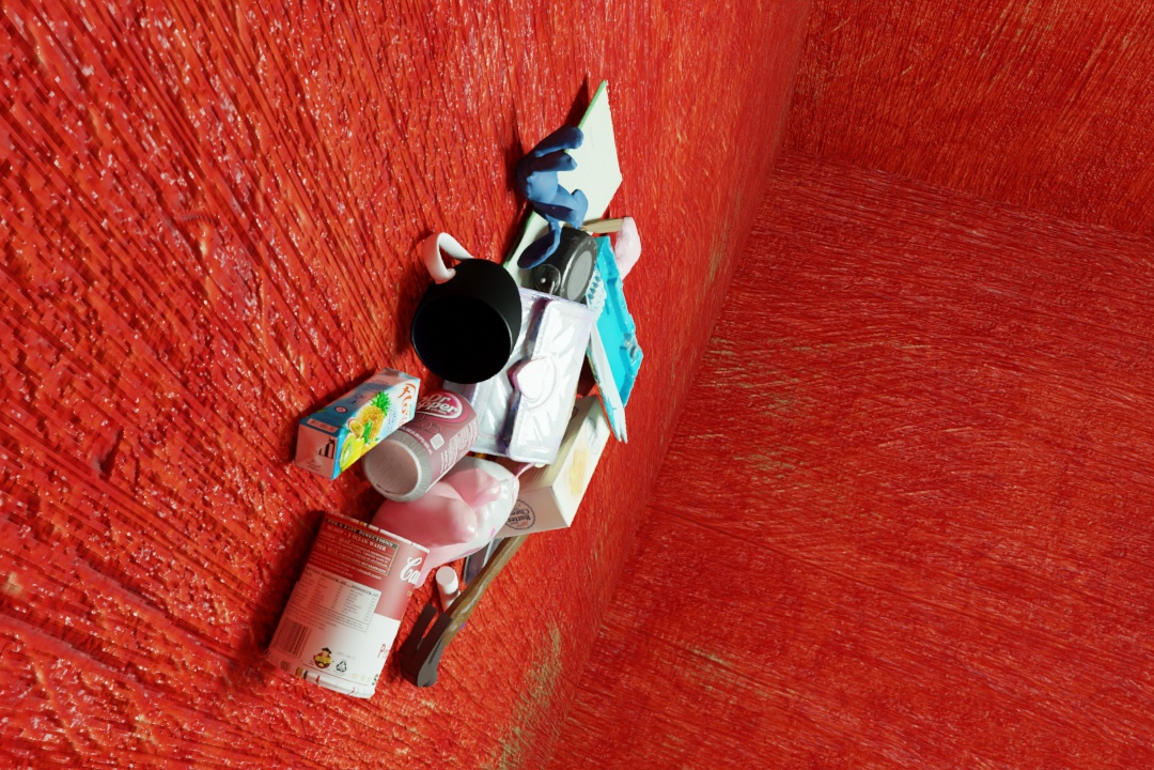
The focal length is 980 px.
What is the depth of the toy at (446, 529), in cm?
89.6
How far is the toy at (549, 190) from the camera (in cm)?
93.2
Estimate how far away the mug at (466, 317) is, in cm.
80.4
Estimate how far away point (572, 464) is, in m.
1.115
